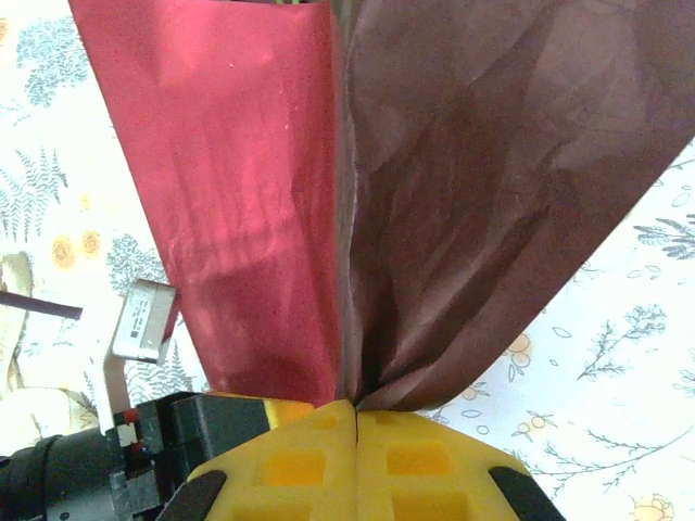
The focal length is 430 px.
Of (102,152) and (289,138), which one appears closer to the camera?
(289,138)

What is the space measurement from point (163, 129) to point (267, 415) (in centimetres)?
24.5

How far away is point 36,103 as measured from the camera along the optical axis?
0.408 meters

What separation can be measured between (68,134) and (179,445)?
332 millimetres

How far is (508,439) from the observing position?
0.809 feet

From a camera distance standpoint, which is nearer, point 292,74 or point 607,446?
point 607,446

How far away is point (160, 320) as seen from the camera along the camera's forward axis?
0.734ft

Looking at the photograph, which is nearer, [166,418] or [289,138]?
[166,418]

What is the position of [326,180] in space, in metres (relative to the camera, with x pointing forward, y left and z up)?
(0.282, 0.016, 0.053)

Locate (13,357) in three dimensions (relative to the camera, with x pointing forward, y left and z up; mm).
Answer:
(437, 352, -102)

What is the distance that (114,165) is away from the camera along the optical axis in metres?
0.368

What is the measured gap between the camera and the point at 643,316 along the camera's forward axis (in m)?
0.218

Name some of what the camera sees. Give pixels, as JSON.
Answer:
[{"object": "paper", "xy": [467, 195]}]

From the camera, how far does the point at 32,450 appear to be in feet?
0.676

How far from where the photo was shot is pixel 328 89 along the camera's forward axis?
27.4cm

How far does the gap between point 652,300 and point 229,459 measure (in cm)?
22.9

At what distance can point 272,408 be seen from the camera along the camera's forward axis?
0.723ft

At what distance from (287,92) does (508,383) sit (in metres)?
0.236
